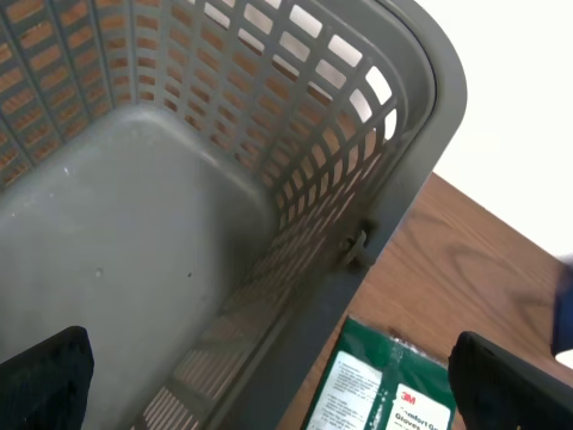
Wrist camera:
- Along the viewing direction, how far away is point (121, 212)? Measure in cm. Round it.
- approx. 41 centimetres
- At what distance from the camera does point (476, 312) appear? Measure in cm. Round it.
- approx. 51 centimetres
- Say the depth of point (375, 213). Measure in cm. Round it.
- approx. 18 centimetres
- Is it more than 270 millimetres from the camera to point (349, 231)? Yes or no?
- no
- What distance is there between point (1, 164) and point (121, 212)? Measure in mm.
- approx. 116 millimetres
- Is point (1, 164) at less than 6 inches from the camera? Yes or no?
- no
